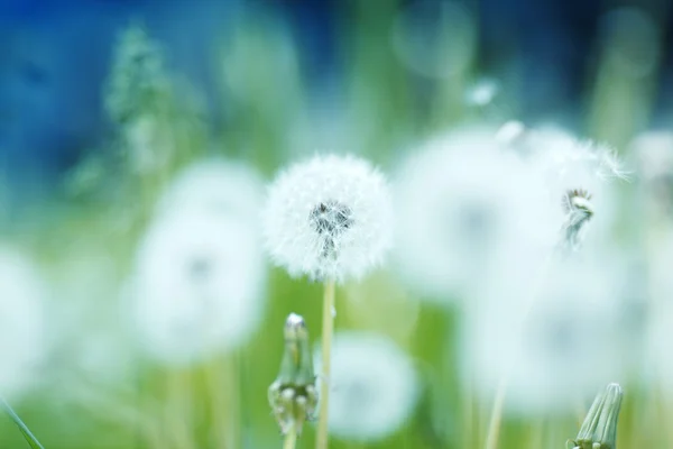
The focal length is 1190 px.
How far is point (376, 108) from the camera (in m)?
0.412
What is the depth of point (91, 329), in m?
0.412
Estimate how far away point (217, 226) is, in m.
0.411
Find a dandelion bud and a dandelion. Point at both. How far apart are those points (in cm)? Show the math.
Dandelion bud: at (294, 378), depth ≈ 35.4 cm
Dandelion: at (329, 231), depth ≈ 37.8 cm
Gap across the image ≈ 4.5 cm
Depth gap = 37.8 - 35.4 = 2.4 cm
Distance = √(gap across the image² + depth gap²) = √(4.5² + 2.4²) = 5.1 cm
